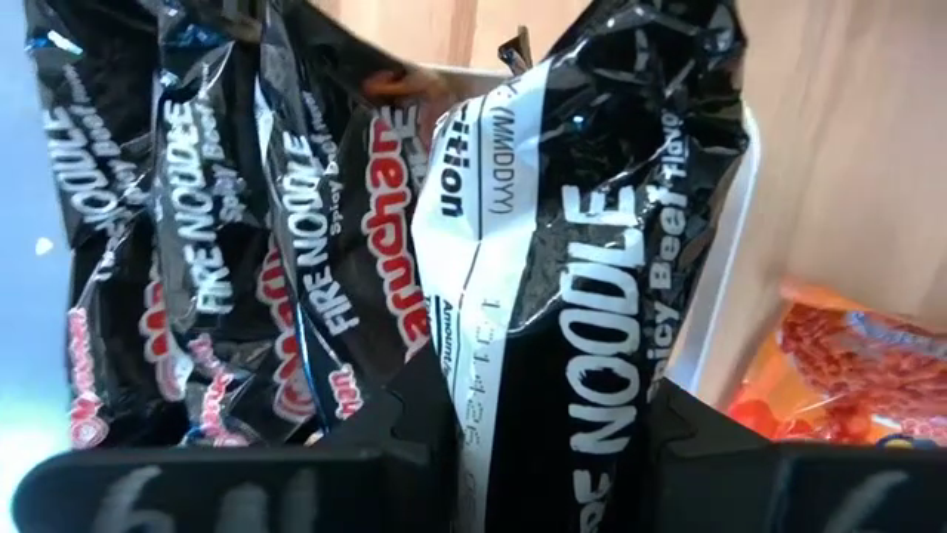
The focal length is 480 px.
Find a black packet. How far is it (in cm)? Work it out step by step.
Pixel: (586, 157)
Opposite edges: (417, 209), (690, 296)
Apparent size = √((690 − 417)² + (296 − 209)²) = 287 px
Physical size ≈ 4.1 cm
Depth = focal length × physical size / apparent size = 480 × 4.1 / 287 = 6.9 cm
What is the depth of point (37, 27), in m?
0.10
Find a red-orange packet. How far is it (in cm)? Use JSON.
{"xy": [844, 385], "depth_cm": 20.1}
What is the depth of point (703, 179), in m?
0.06
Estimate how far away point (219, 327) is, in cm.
12.1
